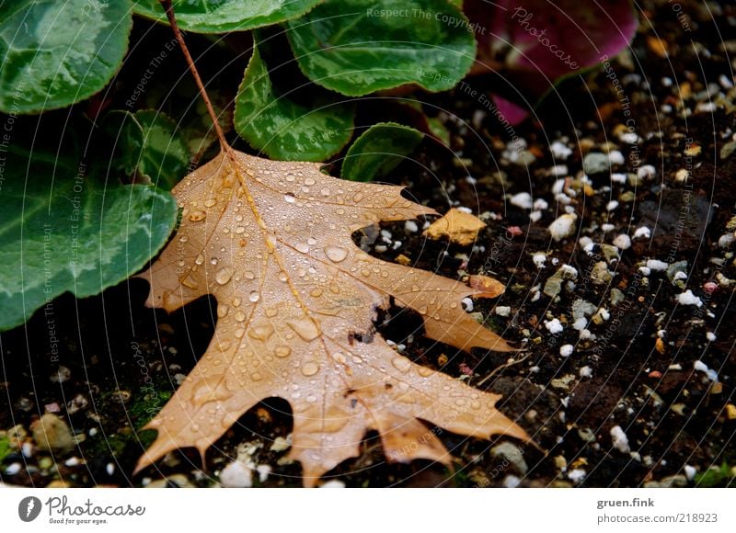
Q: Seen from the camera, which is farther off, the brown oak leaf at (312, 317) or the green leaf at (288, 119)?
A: The green leaf.
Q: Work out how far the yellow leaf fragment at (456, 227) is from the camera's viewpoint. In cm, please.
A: I'd estimate 33.1 cm.
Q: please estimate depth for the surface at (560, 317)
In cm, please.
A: Approximately 31.0 cm.
